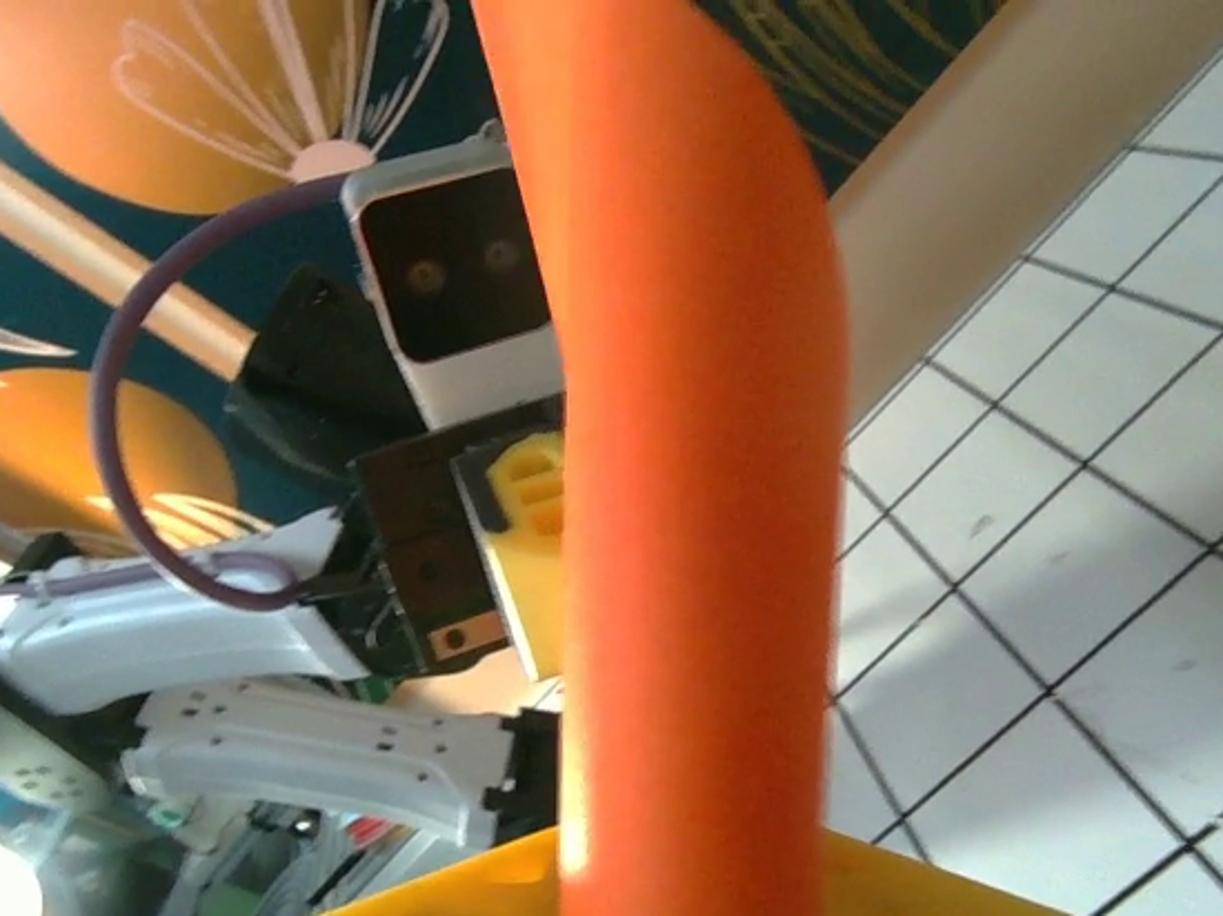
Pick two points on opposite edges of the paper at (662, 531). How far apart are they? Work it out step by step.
True size ≈ 1.7 cm
Opposite edges: (564, 540), (839, 517)
Apparent size = sqrt((839 - 564)^2 + (540 - 517)^2) = 276 px
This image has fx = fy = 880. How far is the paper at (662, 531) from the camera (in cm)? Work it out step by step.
Distance = focal length * true size / apparent size = 880 * 1.7 / 276 = 5.4 cm
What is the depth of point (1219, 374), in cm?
46.0
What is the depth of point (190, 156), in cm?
57.9
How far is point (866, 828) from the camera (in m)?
0.475
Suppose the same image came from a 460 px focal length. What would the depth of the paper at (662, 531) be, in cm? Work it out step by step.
Distance = focal length * true size / apparent size = 460 * 1.7 / 276 = 2.8 cm
